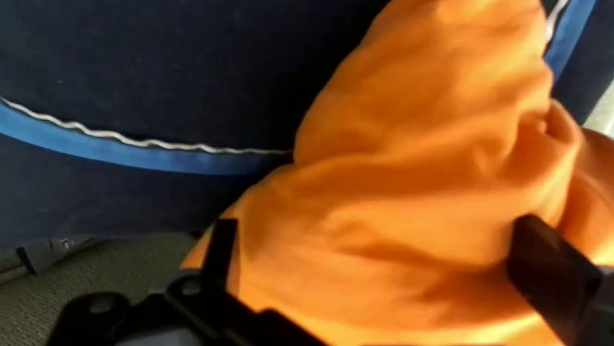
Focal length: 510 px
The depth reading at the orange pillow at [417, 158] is 0.155 m.
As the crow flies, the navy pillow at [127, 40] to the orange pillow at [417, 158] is 0.097 m.
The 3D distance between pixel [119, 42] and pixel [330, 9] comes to 0.068 m.
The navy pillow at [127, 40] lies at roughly 0.155 m from the camera.
